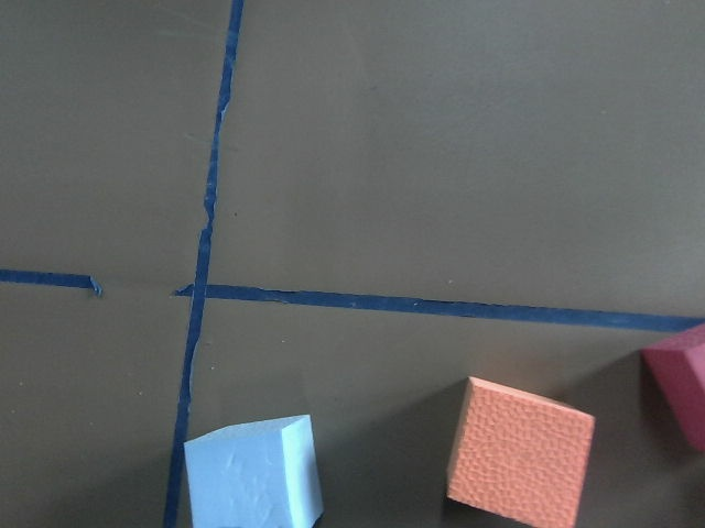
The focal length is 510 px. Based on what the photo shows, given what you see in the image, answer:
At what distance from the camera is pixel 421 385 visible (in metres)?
0.329

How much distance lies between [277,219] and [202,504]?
7.36 inches

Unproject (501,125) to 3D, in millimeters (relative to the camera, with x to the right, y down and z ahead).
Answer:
(100, -93, 345)

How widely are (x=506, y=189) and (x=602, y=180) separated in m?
0.060

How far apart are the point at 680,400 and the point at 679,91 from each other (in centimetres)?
19.5

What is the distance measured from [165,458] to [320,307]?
15.0cm

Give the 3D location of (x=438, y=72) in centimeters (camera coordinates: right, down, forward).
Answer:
(6.0, -13.4, 35.9)

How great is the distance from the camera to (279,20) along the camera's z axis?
0.389 m

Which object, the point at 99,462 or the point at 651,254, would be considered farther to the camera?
the point at 99,462

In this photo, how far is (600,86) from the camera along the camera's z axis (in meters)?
0.337

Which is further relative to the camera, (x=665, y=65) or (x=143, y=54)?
(x=143, y=54)

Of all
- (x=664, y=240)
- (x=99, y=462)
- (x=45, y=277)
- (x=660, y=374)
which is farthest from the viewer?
(x=45, y=277)

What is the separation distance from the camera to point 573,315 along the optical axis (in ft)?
1.045

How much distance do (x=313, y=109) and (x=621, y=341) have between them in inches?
10.18

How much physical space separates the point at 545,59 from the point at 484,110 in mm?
54

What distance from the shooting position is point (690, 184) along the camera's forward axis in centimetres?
31.8

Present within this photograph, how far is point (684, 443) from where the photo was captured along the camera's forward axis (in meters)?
0.296

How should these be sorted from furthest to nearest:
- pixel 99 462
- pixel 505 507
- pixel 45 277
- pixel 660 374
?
pixel 45 277 → pixel 99 462 → pixel 660 374 → pixel 505 507

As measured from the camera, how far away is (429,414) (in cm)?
32.5

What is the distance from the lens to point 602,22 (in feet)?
1.126

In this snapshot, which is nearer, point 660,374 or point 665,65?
point 660,374

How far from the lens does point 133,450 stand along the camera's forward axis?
0.358 meters

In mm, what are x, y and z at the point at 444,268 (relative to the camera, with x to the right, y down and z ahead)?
(60, 4, 338)
